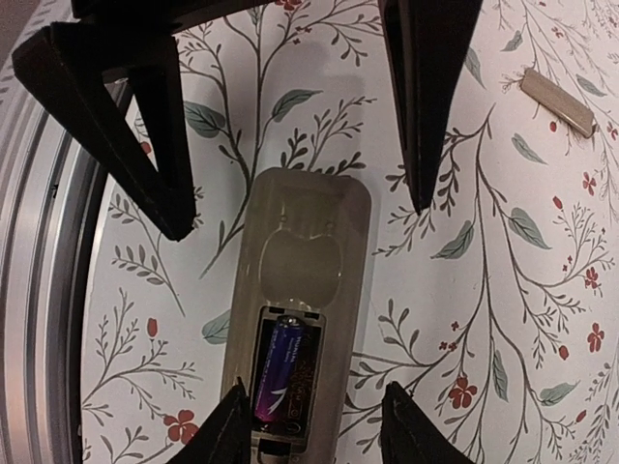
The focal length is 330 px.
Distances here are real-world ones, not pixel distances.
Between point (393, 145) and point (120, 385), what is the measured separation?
0.175 m

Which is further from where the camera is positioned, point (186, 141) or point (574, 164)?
point (574, 164)

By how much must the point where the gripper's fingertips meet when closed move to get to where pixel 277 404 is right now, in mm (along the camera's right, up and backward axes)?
(-14, -11, -15)

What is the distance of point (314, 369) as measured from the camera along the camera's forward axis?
0.368 ft

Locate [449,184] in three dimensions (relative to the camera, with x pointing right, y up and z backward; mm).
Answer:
(66, 22, -148)

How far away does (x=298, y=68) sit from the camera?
0.518 feet

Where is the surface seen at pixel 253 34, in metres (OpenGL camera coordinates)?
(-0.032, 0.110, -0.162)

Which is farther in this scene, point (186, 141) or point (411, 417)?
point (186, 141)

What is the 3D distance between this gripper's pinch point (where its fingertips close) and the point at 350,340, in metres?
0.031

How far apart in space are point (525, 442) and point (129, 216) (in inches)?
9.30

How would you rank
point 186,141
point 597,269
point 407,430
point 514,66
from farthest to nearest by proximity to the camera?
point 514,66 → point 597,269 → point 186,141 → point 407,430

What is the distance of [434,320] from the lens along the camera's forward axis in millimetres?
137

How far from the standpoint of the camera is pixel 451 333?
136 millimetres

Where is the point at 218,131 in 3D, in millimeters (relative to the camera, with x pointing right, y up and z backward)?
(-45, 47, -150)

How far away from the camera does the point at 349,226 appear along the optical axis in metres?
0.122

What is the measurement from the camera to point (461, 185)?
0.487 feet

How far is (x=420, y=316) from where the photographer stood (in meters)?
0.137

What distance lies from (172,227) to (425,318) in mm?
110

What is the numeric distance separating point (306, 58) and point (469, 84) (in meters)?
0.092

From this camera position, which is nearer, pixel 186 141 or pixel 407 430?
pixel 407 430

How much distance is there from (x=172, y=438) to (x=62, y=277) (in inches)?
3.96

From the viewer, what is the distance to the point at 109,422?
0.407ft

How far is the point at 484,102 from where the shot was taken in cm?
15.8

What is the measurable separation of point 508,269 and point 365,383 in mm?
88

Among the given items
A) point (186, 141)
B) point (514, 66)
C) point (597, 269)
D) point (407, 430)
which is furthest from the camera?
point (514, 66)

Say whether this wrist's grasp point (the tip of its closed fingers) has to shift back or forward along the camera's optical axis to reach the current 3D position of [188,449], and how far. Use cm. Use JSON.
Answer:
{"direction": "back", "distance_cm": 3.4}

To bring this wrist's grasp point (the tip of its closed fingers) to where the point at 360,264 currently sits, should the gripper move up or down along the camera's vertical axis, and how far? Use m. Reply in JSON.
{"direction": "up", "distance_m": 0.039}
